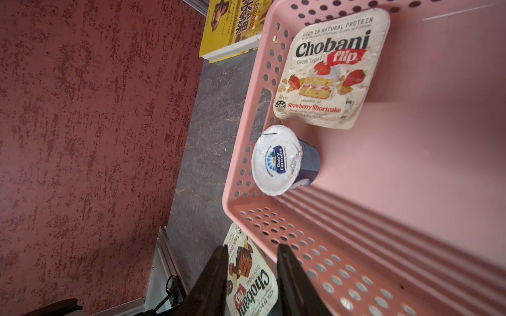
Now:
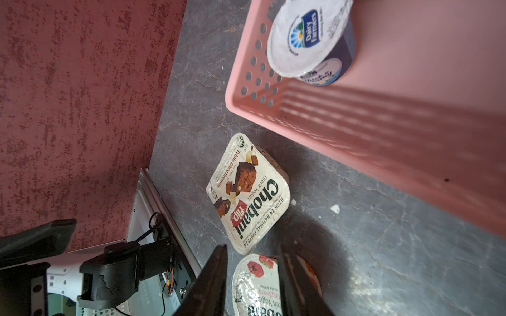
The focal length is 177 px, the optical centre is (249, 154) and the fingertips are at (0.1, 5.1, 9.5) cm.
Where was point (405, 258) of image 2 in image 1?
out of view
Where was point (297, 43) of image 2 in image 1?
[271, 166]
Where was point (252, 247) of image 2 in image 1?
out of view
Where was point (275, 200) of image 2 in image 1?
[267, 291]
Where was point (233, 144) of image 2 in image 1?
[233, 229]
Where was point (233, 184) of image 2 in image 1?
[234, 267]
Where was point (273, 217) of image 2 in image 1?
[266, 307]
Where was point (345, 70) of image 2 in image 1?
[314, 178]
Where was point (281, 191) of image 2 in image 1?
[271, 283]
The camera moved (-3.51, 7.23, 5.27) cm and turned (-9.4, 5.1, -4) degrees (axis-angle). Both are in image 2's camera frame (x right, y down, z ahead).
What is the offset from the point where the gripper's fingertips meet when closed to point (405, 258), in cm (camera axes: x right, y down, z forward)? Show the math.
In image 1: out of view, so can't triangulate
Estimated depth ≈ 14.7 cm
Right of the camera ≈ 13.0 cm
Down from the camera ≈ 8.1 cm
From the fingertips = (right, down, depth) - fingertips = (13.0, 8.1, 14.7) - (0.1, 5.1, 9.5) = (12.9, 3.0, 5.2) cm
Between the fingers? no
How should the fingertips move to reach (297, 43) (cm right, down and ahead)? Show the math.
In image 1: (271, 166)
Lens distortion: small, but non-square pixels can throw off triangulation
Estimated depth ≈ 15.8 cm
Right of the camera ≈ 4.3 cm
Down from the camera ≈ -9.3 cm
From the fingertips = (right, down, depth) - fingertips = (4.3, -9.3, 15.8) - (0.1, 5.1, 9.5) = (4.2, -14.4, 6.3) cm
Between the fingers? no
